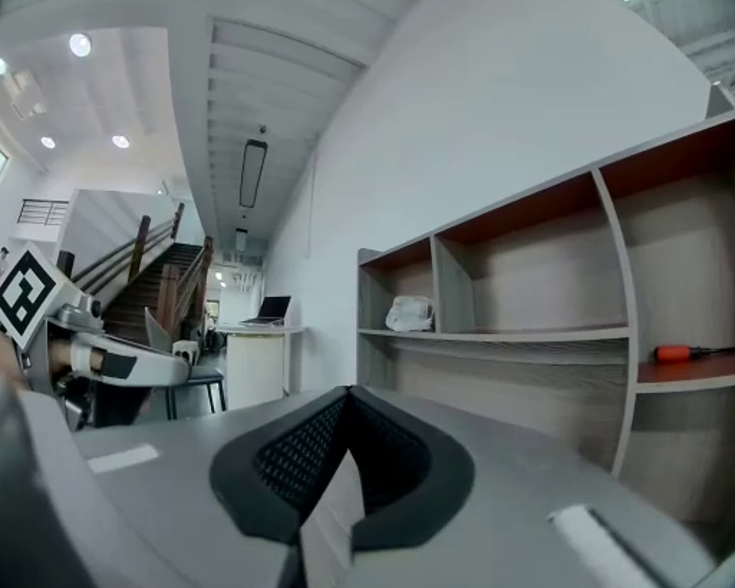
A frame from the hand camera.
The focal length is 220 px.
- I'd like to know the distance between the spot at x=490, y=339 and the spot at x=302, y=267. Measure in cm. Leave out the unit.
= 138.6
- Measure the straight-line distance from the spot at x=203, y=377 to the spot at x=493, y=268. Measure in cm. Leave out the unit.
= 126.7
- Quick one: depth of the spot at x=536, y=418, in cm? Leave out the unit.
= 28.1
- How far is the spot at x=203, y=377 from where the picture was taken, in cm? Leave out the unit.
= 89.0
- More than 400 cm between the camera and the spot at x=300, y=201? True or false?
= false
